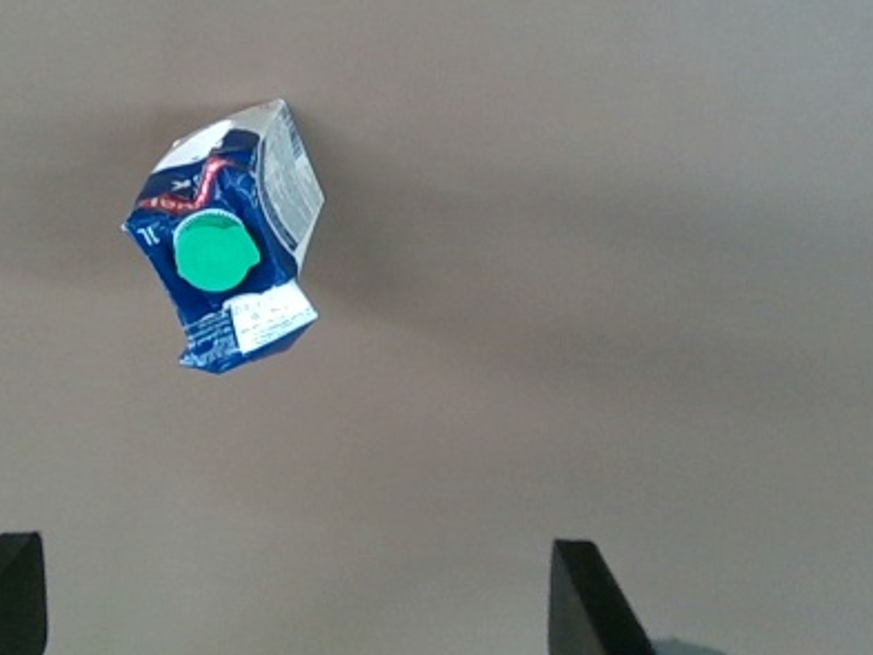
the carton located at (223, 240) offset from fingertips (centimetres; positive means right and up and forward): [-4.4, +4.1, +19.1]
